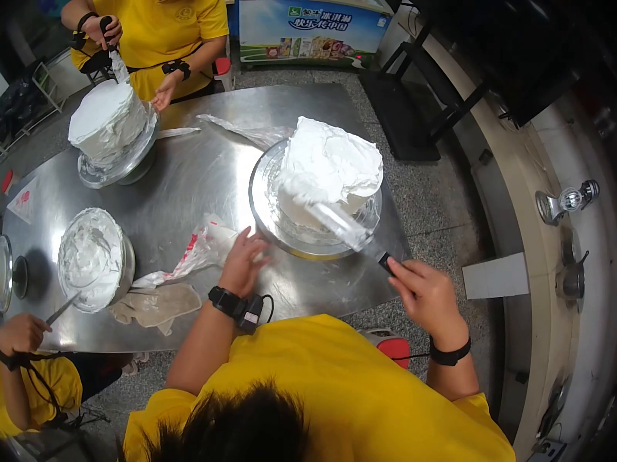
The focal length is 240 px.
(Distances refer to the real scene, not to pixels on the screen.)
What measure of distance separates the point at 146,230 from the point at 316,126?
0.508 metres

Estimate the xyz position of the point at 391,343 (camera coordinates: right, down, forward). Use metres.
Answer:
(0.427, 0.561, 1.046)

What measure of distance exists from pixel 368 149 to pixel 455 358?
0.379 metres

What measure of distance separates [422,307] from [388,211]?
1.416ft

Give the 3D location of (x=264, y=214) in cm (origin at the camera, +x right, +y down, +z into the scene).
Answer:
(-8.8, -3.4, 46.4)

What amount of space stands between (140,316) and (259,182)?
1.479 ft

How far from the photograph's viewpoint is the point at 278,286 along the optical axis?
0.559m

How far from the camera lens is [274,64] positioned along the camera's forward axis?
161.6 centimetres

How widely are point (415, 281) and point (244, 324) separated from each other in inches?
10.80

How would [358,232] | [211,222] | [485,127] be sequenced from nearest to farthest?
[358,232], [211,222], [485,127]

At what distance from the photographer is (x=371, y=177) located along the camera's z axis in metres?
0.391

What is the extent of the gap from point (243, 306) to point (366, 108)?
72.39 inches

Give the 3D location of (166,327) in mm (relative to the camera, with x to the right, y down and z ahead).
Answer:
(-349, 240, 472)

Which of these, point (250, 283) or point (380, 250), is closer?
point (250, 283)

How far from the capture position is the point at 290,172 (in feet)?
1.207

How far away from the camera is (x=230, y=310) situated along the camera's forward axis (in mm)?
364

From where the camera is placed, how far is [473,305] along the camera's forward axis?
1387 mm

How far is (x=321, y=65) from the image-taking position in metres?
1.643

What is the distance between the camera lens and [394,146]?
5.271 feet

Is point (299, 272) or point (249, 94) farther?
point (249, 94)

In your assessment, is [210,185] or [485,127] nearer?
[210,185]

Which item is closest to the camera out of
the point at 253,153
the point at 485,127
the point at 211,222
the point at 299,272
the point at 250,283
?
the point at 250,283

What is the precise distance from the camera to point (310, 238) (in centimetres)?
46.4
